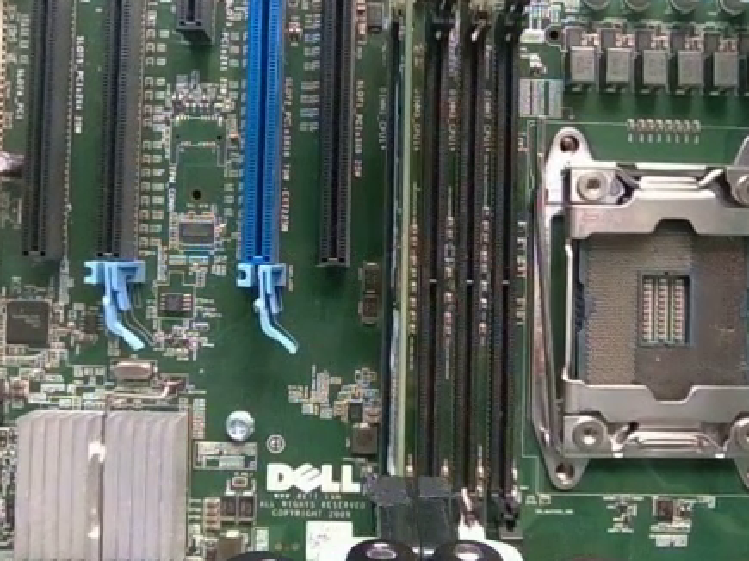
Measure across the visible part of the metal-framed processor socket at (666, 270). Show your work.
Real span ~ 8.4 cm
Edge pixels: (666, 164), (666, 458)
Apparent span = 458 - 164 = 294 px
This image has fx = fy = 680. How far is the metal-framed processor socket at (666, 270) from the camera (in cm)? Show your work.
Distance from the camera = focal length * real span / apparent span = 680 * 8.4 / 294 = 19.4 cm
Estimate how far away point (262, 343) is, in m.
0.195
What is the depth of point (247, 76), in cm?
19.0
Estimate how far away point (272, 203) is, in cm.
18.8
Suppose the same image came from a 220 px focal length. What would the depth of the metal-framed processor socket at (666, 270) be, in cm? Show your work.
Distance from the camera = focal length * real span / apparent span = 220 * 8.4 / 294 = 6.3 cm
